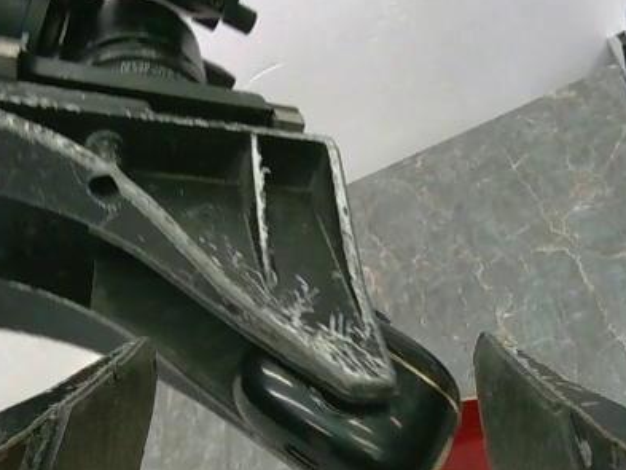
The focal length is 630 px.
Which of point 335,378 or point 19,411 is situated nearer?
point 19,411

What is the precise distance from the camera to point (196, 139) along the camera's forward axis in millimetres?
172

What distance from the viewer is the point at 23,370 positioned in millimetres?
774

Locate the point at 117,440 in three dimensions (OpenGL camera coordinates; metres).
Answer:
(-0.038, -0.040, -0.118)

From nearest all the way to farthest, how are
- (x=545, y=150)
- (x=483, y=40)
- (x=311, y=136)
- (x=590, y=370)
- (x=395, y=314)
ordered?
(x=311, y=136), (x=590, y=370), (x=395, y=314), (x=545, y=150), (x=483, y=40)

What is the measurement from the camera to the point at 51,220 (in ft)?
0.588

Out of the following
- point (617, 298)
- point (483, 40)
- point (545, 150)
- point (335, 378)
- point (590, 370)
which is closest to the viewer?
point (335, 378)

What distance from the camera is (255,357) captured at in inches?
5.71

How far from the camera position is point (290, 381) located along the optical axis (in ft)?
0.456

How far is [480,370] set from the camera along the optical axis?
0.466ft

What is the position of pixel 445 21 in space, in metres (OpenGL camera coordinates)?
(0.147, 0.237, -0.706)

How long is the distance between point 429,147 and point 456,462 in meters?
0.432

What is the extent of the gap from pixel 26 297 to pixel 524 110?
632 millimetres

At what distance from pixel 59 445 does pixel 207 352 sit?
70 millimetres

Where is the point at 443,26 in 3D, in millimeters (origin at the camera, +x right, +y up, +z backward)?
(146, 232, -709)

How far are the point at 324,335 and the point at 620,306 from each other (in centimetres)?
37.8

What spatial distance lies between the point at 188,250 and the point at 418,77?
0.649 meters

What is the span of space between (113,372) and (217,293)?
0.033 meters

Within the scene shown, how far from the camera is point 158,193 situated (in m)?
0.167

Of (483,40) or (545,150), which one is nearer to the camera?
(545,150)

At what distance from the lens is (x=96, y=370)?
0.395ft

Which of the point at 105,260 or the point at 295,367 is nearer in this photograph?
the point at 295,367

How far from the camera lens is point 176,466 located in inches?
23.60
